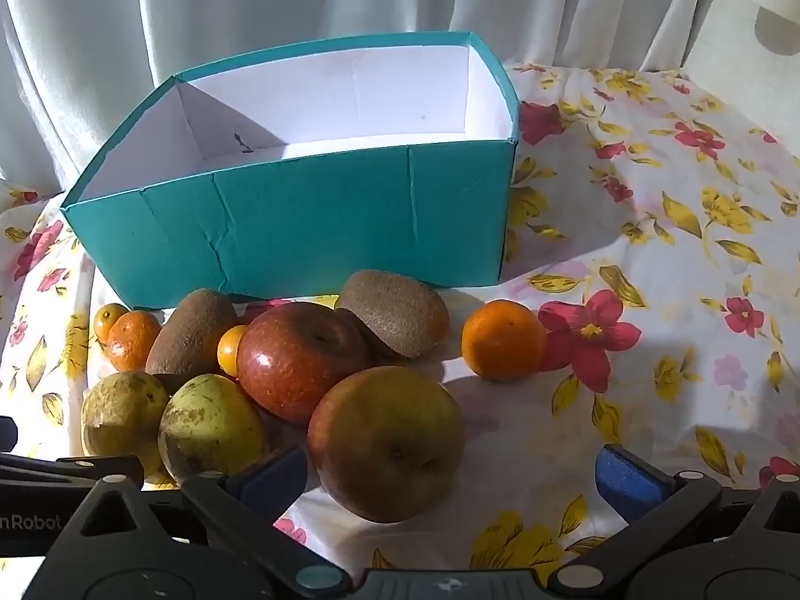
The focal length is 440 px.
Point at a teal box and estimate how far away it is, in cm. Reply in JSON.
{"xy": [283, 170], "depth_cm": 19.2}
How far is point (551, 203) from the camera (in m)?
0.330
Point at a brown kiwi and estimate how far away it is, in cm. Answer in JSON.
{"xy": [181, 355], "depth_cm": 21.7}
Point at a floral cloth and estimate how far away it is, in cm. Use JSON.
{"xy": [725, 328], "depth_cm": 26.9}
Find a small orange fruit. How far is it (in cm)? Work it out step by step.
Pixel: (504, 339)
Edge pixels: (461, 340), (545, 340)
Size in the image = 545 - 461 = 84 px
Actual size ≈ 4.4 cm
Distance from the camera = focal length × actual size / size in the image = 440 × 4.4 / 84 = 23.0 cm
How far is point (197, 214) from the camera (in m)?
0.205
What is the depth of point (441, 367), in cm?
25.0
